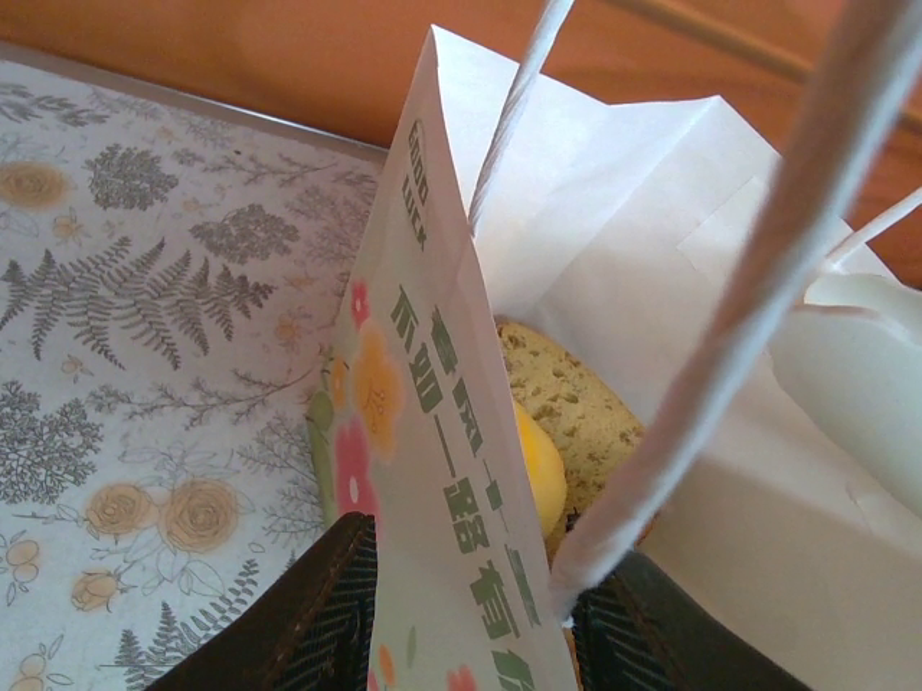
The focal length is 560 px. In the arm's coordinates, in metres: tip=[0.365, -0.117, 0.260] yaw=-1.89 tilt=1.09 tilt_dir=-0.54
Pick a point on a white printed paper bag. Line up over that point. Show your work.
White printed paper bag: at (623, 208)
Spot straight below the gripper: (285, 656)
Error right in the image ~ 0.084 m
Error up in the image ~ 0.151 m
Image right, in the arm's axes = (cos(yaw), sin(yaw)) = (cos(-1.89), sin(-1.89)) = (-0.314, -0.949)
Image up, in the arm's axes = (-sin(yaw), cos(yaw)) = (0.949, -0.314)
Move = error right * image right + error up * image up = 0.084 * (-0.314, -0.949) + 0.151 * (0.949, -0.314) = (0.117, -0.127) m
New position = tip + move = (0.365, -0.117) + (0.117, -0.127) = (0.482, -0.244) m
Length of the move = sqrt(0.117**2 + (-0.127)**2) = 0.173 m
Lined up to begin with (within 0.02 m)? 0.173 >= 0.02, so no
